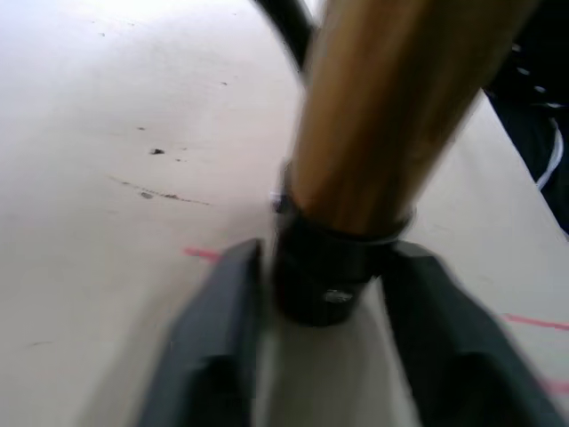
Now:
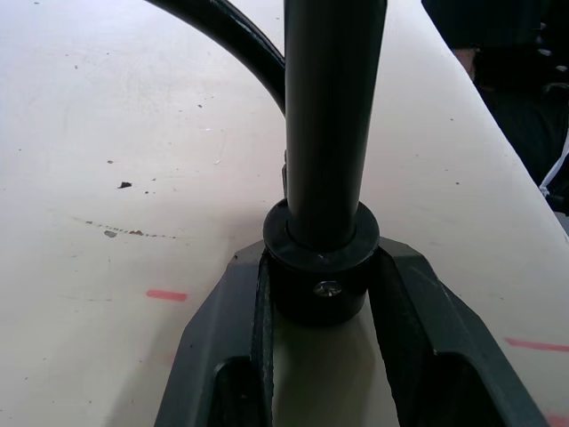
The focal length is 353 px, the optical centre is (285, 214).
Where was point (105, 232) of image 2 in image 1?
[142, 194]
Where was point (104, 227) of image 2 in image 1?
[141, 189]
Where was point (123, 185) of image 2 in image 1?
[156, 152]
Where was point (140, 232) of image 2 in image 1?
[175, 196]
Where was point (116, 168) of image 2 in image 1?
[147, 135]
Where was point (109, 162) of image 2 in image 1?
[140, 129]
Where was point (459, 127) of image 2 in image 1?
[471, 132]
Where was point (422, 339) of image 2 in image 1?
on the gripper
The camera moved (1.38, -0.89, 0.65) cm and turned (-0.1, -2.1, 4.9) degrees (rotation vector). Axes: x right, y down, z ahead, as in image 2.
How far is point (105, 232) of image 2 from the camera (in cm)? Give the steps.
Same point in image 1: (142, 194)
Lens distortion: small
With the camera's turn undone = (142, 194) rotated by (0.1, 2.1, -4.9) degrees = (156, 205)
Disparity in x = 156 - 105 = 51 px
Pixels from centre = 156 - 285 = -129 px
Depth = (focal length * move right - pixels from centre * move ahead) / disparity = (353 * 1.38 - (-129) * 0.65) / 51 = (487.14 - (-83.85)) / 51 = 570.99 / 51 = 11.2 cm
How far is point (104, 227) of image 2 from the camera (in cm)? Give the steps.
Same point in image 1: (141, 189)
Lens distortion: small
With the camera's turn undone = (141, 189) rotated by (0.1, 2.1, -4.9) degrees = (154, 200)
Disparity in x = 154 - 104 = 50 px
Pixels from centre = 154 - 285 = -131 px
Depth = (focal length * move right - pixels from centre * move ahead) / disparity = (353 * 1.38 - (-131) * 0.65) / 50 = (487.14 - (-85.15)) / 50 = 572.29 / 50 = 11.4 cm
